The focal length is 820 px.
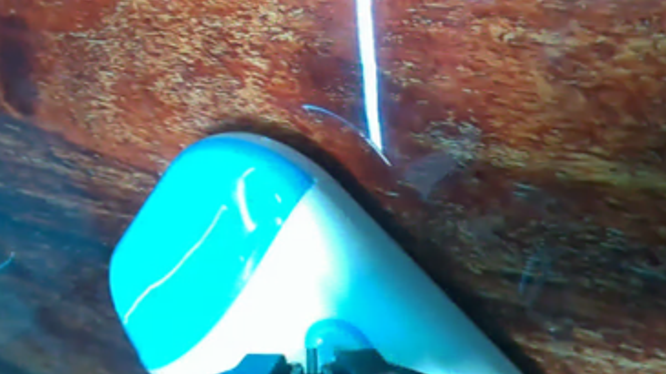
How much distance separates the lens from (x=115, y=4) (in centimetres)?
29.4

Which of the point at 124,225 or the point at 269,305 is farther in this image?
the point at 124,225

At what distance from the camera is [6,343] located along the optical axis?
520mm

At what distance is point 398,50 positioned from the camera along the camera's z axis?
0.235 meters

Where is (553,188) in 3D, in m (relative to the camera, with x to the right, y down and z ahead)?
(0.061, 0.000, 0.231)

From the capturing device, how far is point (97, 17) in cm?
30.3

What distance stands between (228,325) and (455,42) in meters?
0.140

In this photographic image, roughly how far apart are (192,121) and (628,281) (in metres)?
0.160

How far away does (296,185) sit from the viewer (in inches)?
10.46

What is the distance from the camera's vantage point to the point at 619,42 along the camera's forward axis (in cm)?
19.8

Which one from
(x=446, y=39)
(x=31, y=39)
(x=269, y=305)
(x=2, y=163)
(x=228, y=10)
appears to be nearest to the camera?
(x=446, y=39)

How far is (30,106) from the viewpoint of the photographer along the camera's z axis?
362mm

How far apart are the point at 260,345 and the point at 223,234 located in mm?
44

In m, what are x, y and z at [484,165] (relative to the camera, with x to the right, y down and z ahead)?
(0.044, -0.006, 0.240)

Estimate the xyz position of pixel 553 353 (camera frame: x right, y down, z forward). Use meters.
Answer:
(0.069, 0.052, 0.263)

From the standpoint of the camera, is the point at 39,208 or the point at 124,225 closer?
the point at 124,225

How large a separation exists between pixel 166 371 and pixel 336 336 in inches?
4.42

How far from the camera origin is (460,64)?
22.6 centimetres

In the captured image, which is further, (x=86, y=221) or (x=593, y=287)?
(x=86, y=221)

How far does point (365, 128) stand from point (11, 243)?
0.859 feet

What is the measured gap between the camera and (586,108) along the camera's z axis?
0.212 meters

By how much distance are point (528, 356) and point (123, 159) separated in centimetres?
17.9

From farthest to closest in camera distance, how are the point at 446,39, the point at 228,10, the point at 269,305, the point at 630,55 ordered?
1. the point at 269,305
2. the point at 228,10
3. the point at 446,39
4. the point at 630,55
